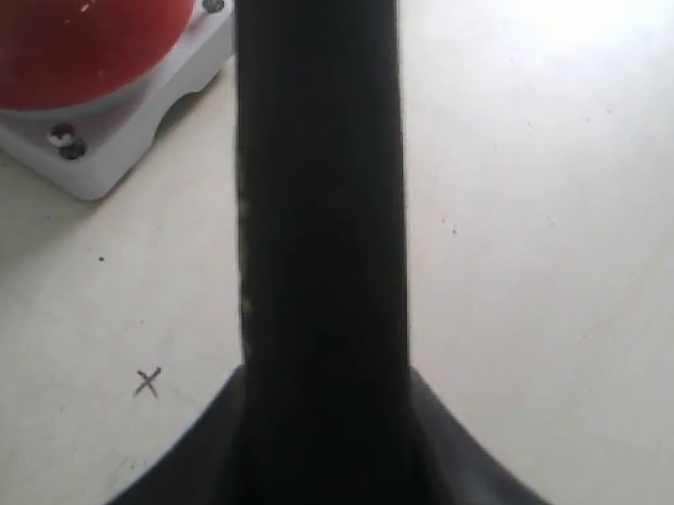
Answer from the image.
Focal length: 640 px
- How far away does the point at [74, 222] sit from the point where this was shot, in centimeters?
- 20.5 centimeters
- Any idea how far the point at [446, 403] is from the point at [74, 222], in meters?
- 0.131 meters
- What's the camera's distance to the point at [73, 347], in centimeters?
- 18.9 centimeters
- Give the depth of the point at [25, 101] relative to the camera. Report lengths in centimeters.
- 17.6 centimeters
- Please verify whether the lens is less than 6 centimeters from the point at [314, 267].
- No
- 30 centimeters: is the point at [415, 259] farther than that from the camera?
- No
